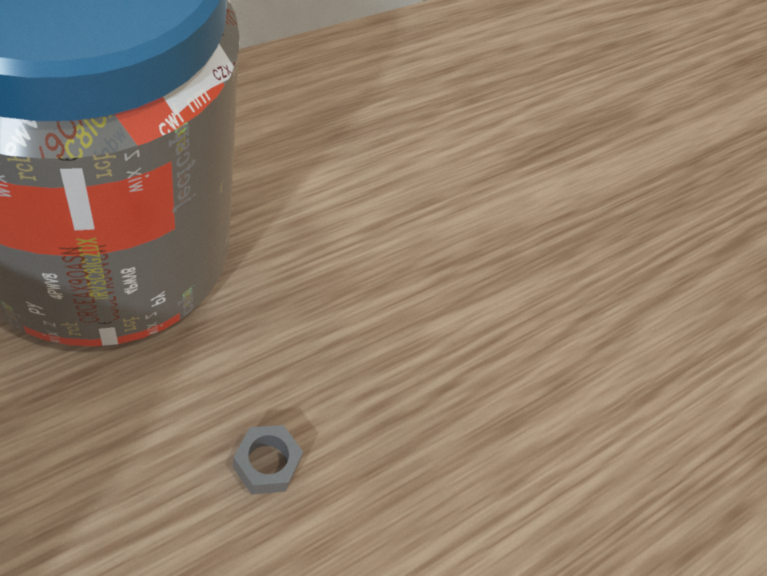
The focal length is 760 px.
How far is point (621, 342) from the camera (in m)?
0.258
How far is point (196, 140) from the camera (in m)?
0.167
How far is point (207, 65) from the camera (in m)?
0.163
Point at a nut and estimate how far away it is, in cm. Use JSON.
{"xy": [276, 441], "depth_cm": 21.1}
